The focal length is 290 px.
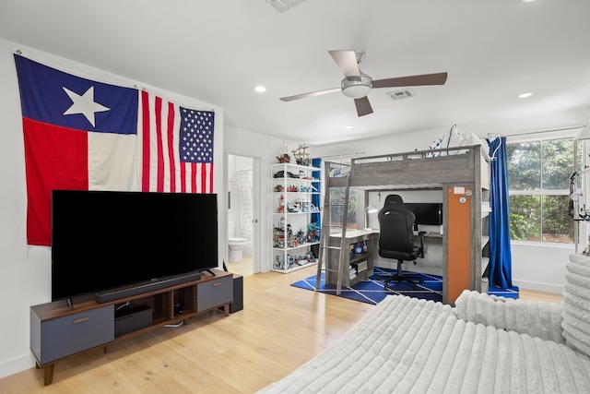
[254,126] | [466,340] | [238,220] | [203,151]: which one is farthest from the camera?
[238,220]

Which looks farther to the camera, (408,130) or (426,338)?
(408,130)

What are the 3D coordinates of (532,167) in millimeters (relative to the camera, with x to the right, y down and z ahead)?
(3627, -451, 4383)

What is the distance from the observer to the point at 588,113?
3.86m

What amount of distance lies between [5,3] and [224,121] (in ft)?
9.00

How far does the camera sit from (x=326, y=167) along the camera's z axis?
438 cm

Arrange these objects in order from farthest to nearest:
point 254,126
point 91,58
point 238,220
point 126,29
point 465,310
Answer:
point 238,220 → point 254,126 → point 91,58 → point 126,29 → point 465,310

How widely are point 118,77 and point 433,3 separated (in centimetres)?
286

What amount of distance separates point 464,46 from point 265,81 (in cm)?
183

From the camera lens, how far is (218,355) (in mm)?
2484

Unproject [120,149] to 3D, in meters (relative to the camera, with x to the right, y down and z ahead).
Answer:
(-1.72, -0.47, 2.82)

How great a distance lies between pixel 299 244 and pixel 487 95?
3.80 m

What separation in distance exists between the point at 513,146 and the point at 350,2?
4.09 metres

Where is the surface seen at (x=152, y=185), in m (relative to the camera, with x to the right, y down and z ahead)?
(-1.53, -0.13, 3.07)

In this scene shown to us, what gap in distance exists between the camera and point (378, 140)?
5688mm

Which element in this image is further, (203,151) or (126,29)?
(203,151)

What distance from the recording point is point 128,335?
8.32ft

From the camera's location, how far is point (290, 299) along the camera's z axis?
12.6 feet

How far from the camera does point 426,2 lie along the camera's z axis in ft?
6.04

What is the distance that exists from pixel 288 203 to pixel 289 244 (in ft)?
2.57

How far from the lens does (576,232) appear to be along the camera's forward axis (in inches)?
138

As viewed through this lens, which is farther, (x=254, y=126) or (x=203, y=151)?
(x=254, y=126)

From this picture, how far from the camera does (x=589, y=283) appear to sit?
131cm
